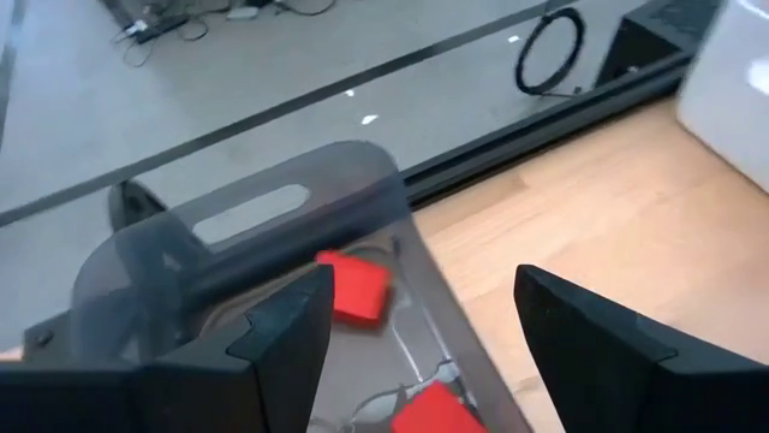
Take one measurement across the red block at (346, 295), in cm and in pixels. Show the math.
True span ≈ 3.4 cm
Opposite edges: (338, 321), (358, 259)
Span in pixels = sqrt((358 - 338)^2 + (321 - 259)^2) = 65 px
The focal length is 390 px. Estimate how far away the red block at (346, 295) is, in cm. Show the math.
Depth = focal length * true span / span in pixels = 390 * 3.4 / 65 = 20.4 cm
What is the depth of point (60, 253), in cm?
128.8
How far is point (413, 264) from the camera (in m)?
0.225
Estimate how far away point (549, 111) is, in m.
0.255
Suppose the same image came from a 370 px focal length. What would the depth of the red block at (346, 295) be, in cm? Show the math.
Depth = focal length * true span / span in pixels = 370 * 3.4 / 65 = 19.4 cm
